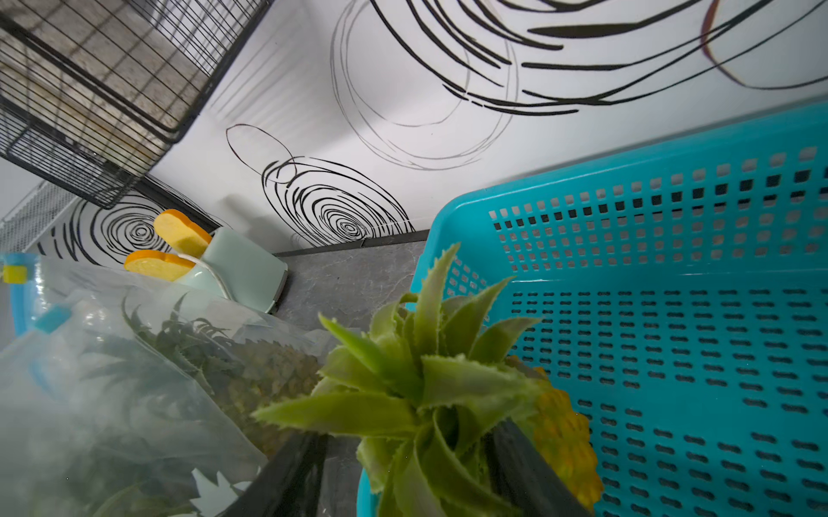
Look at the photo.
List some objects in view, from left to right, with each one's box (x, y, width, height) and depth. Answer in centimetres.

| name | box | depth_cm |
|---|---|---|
| yellow sponge | [124, 250, 71, 32] | 50.9 |
| yellow sponge | [154, 209, 57, 49] | 54.4 |
| light green container | [176, 227, 112, 85] | 56.5 |
| turquoise plastic basket | [413, 103, 415, 414] | 23.2 |

